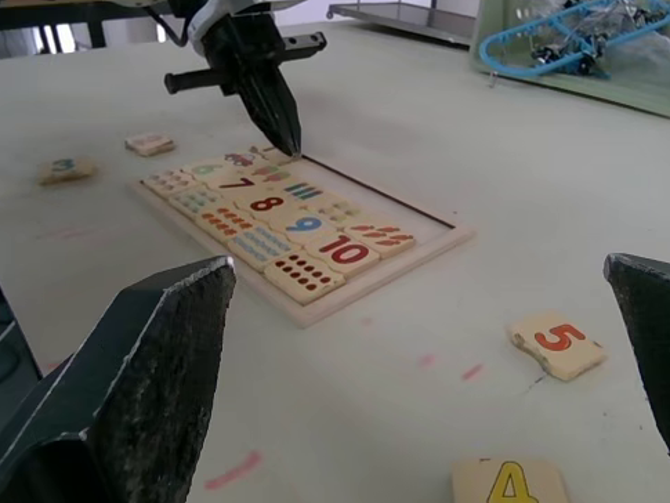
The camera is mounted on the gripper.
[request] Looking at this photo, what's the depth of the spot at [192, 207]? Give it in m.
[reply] About 0.340 m.
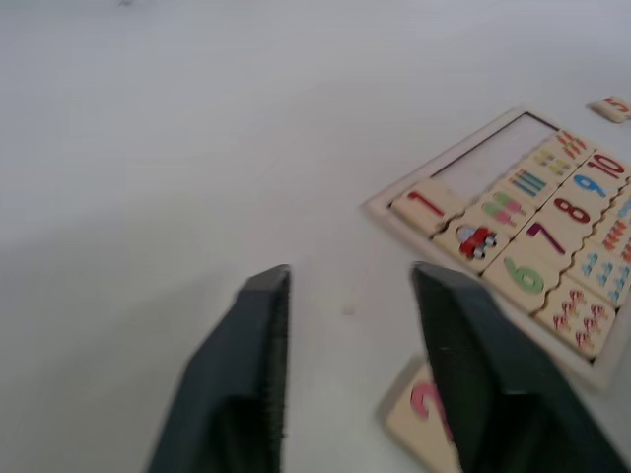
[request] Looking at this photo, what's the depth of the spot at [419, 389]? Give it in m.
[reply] About 0.138 m.
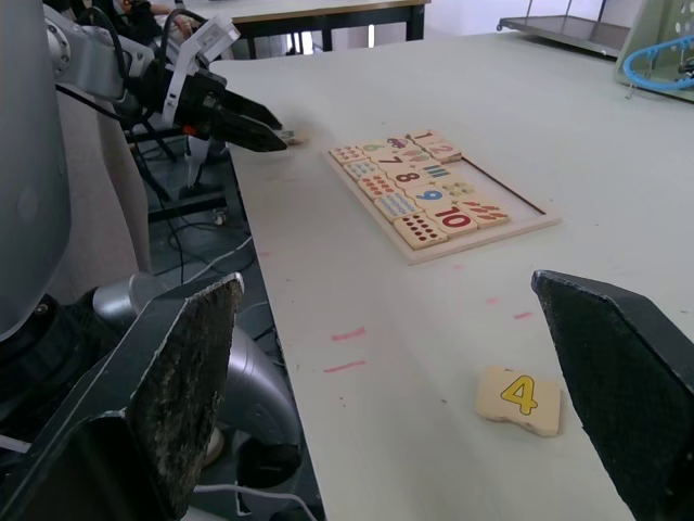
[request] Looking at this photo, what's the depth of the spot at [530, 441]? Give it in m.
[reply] About 0.185 m.
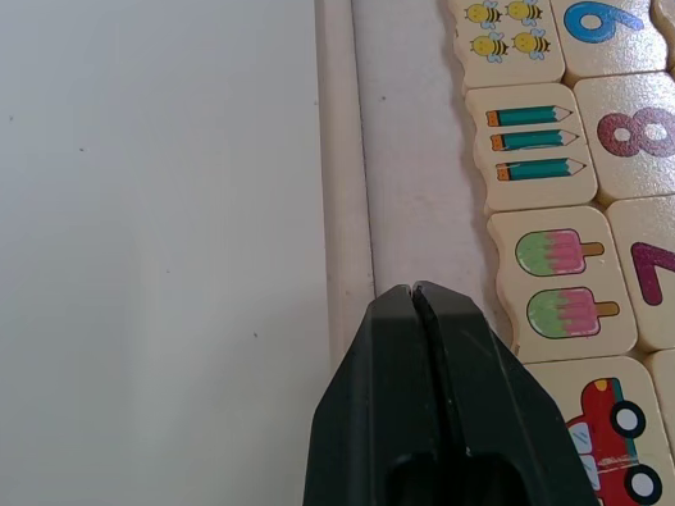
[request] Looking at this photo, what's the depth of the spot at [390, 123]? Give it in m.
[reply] About 0.132 m.
